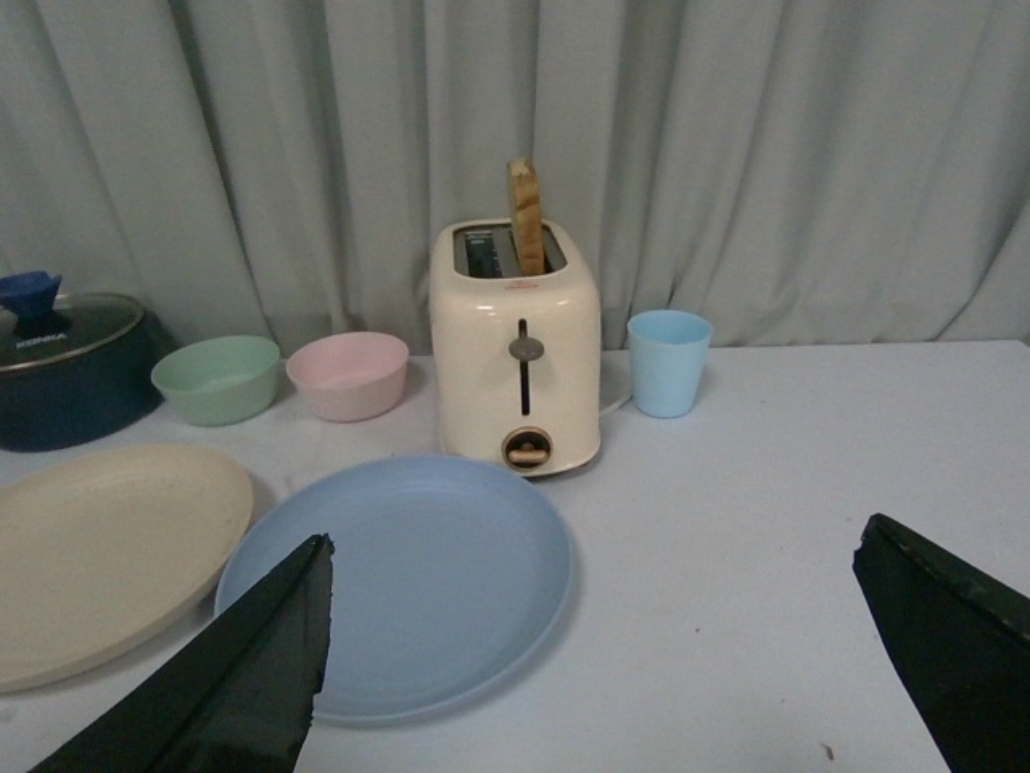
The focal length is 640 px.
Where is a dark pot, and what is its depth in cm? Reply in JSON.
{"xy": [76, 358], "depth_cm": 55.9}
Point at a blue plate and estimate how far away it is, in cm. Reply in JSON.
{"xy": [453, 559], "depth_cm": 45.1}
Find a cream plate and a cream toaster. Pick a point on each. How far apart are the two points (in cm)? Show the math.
Cream plate: at (116, 538), depth ≈ 47.8 cm
Cream toaster: at (517, 338), depth ≈ 45.2 cm
Gap across the image ≈ 33.6 cm
Depth gap = 47.8 − 45.2 = 2.6 cm
Distance = √(gap across the image² + depth gap²) = √(33.6² + 2.6²) = 33.7 cm
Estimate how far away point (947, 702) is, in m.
0.08
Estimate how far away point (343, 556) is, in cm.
45.7
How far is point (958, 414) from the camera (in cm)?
60.4
